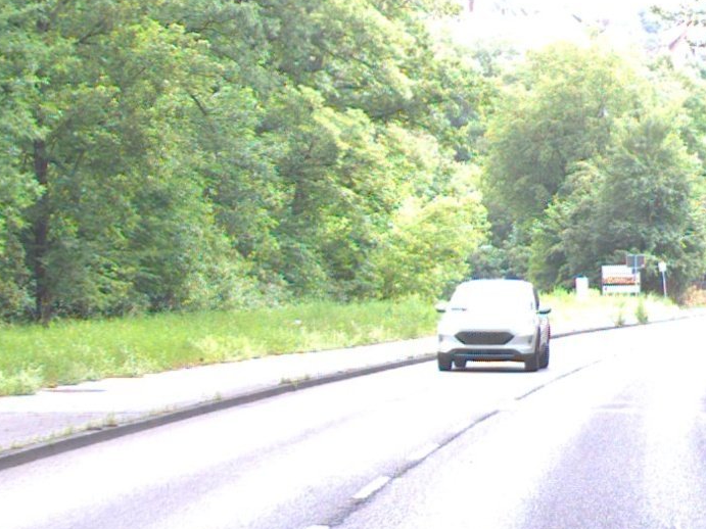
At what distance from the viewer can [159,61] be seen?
7249cm

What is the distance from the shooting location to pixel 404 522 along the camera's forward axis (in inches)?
907

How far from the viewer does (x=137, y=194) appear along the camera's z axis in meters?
75.0

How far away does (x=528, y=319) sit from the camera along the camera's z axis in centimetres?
6429
